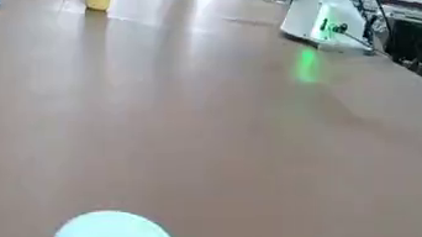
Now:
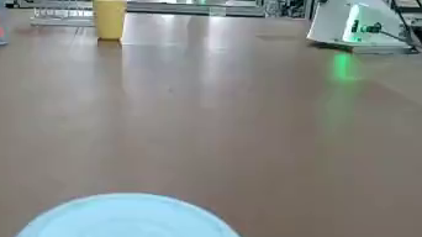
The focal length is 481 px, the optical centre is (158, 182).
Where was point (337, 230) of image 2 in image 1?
[247, 217]
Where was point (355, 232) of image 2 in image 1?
[260, 220]
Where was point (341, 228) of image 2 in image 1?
[250, 216]
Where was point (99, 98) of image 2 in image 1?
[82, 78]
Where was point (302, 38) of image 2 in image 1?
[276, 28]
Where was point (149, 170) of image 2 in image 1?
[116, 154]
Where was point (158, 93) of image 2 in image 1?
[134, 77]
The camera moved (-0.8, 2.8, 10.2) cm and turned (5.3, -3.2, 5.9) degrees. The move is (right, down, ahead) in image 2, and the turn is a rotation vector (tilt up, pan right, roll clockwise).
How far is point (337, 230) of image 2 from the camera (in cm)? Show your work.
In image 1: (247, 217)
Lens distortion: small
Without the rotation = (247, 217) rotated by (-5.3, 3.2, -5.9) degrees = (282, 252)
Shift in x = 282 − 337 = -55 px
Pixels from centre = 282 − 158 = 124 px
Depth = (focal length × move right − pixels from centre × move ahead) / shift = (481 × (-0.8) − 124 × 10.2) / (-55) = (-384.8 − 1264.8) / (-55) = -1649.6 / (-55) = 30.0 cm
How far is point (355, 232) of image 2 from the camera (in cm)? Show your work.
In image 1: (260, 220)
Lens distortion: small
Without the rotation = (260, 220) rotated by (-5.3, 3.2, -5.9) degrees = (295, 254)
Shift in x = 295 − 355 = -60 px
Pixels from centre = 295 − 158 = 137 px
Depth = (focal length × move right − pixels from centre × move ahead) / shift = (481 × (-0.8) − 137 × 10.2) / (-60) = (-384.8 − 1397.4) / (-60) = -1782.2 / (-60) = 29.7 cm
